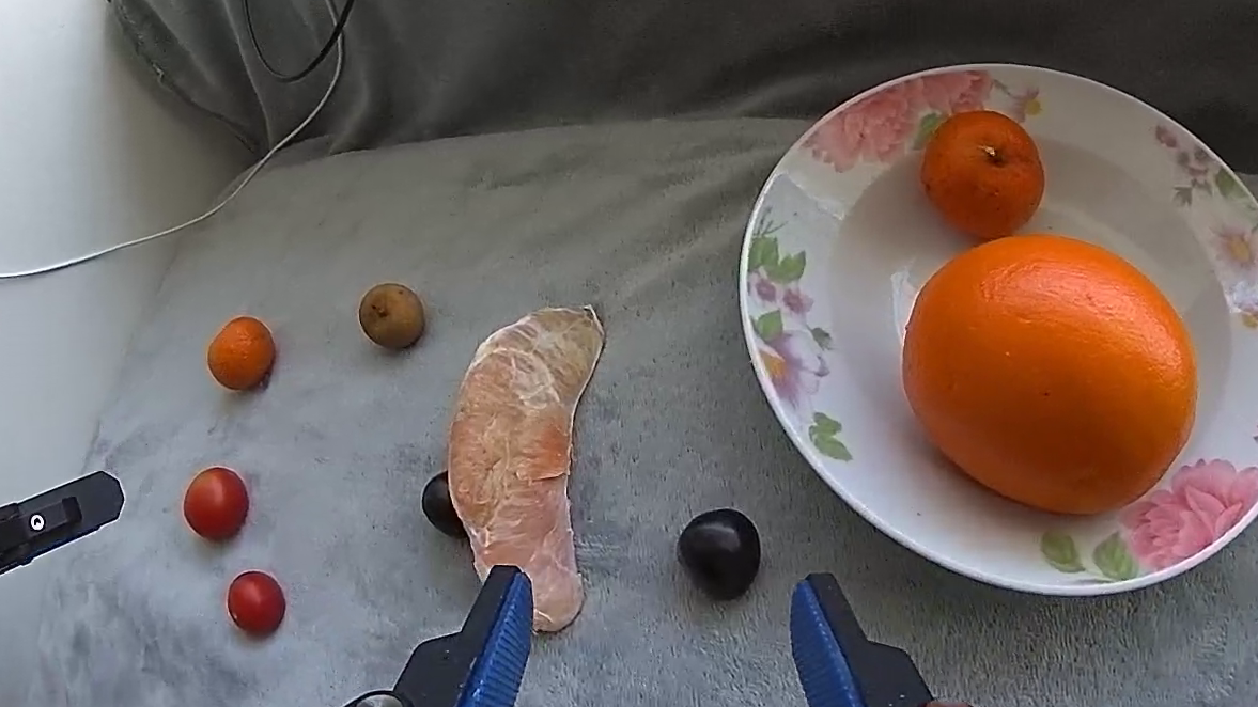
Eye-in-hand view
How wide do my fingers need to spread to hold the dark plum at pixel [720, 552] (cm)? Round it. 2 centimetres.
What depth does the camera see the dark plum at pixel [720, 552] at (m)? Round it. 0.17 metres.
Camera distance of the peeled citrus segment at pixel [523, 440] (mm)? 196 millimetres.
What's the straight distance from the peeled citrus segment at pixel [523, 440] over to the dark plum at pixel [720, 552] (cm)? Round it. 7 centimetres.
